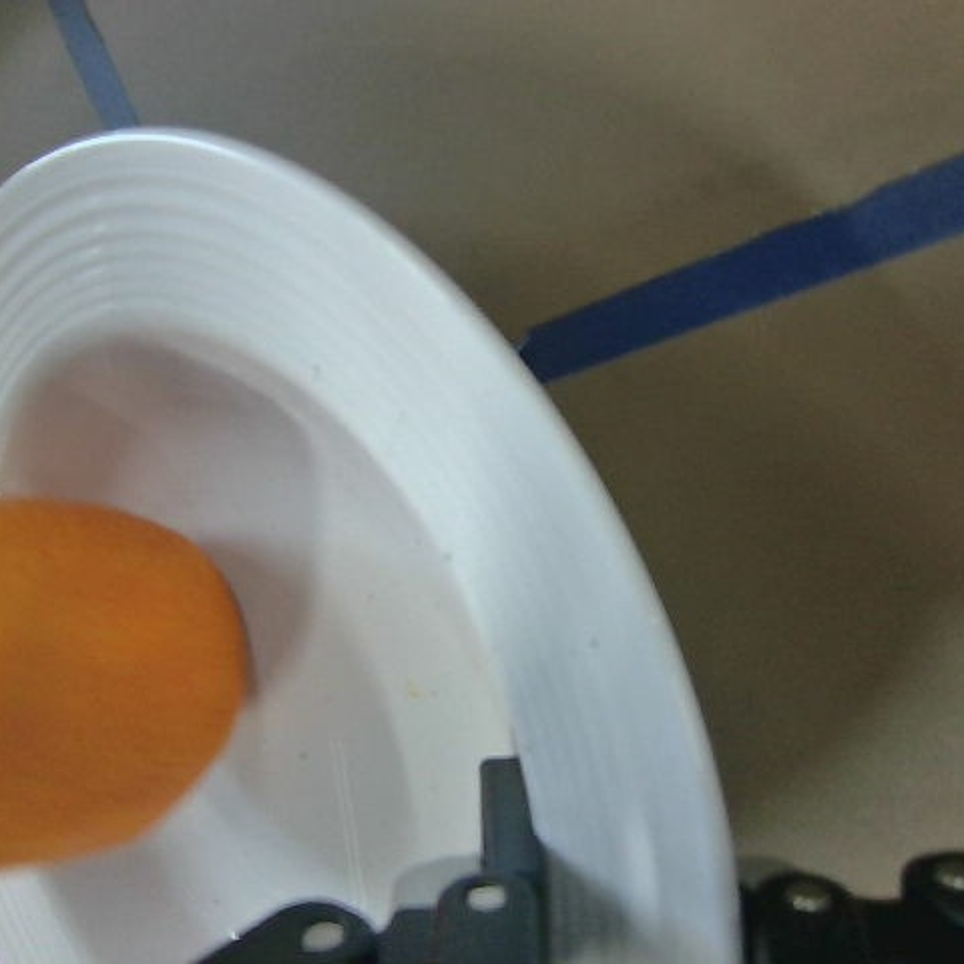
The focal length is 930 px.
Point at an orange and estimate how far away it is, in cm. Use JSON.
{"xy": [41, 657], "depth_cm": 15.2}
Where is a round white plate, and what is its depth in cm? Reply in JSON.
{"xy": [171, 330], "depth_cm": 13.9}
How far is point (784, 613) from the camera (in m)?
0.154
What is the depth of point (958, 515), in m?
0.137
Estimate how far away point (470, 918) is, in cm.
10.7
